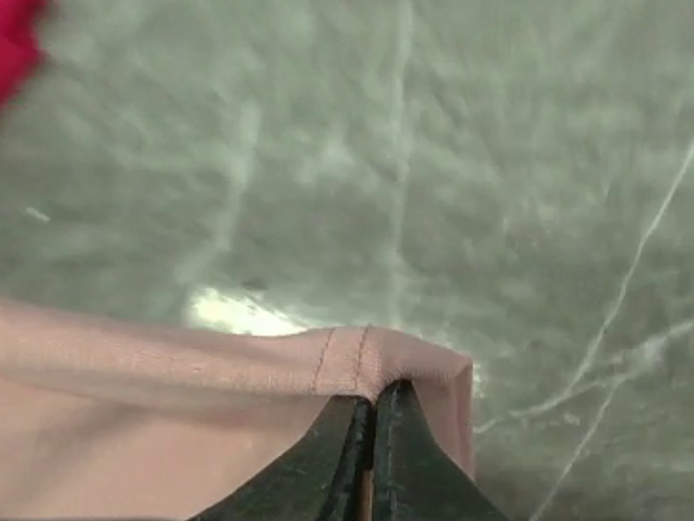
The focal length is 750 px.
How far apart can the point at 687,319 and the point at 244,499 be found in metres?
0.351

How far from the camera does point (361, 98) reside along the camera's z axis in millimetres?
474

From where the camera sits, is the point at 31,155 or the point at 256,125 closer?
the point at 256,125

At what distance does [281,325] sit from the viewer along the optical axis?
0.454 meters

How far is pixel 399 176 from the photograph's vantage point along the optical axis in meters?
0.453

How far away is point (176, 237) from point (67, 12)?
20.4 centimetres

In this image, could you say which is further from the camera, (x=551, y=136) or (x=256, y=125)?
(x=256, y=125)

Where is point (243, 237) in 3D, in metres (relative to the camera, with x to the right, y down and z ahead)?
(-0.064, -0.014, 0.476)

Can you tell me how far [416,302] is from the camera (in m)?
0.430

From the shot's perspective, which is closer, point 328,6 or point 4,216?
point 328,6

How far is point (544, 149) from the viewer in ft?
1.405

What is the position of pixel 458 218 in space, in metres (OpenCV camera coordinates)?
(0.065, -0.024, 0.434)

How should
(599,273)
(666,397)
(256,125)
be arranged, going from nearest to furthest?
(666,397)
(599,273)
(256,125)

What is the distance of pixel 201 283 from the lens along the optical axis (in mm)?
477

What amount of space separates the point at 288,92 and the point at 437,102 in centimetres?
9.8

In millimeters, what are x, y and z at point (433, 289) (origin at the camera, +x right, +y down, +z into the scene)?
(50, 17, 429)

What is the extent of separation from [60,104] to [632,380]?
1.393ft

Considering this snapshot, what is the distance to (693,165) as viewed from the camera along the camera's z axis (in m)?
0.400

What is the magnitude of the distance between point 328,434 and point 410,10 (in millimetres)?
415

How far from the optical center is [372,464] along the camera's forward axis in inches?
4.03

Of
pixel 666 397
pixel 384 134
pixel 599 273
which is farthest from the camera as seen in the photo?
pixel 384 134

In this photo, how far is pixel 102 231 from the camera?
1.674 ft

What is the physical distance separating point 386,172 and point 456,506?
38.4 cm
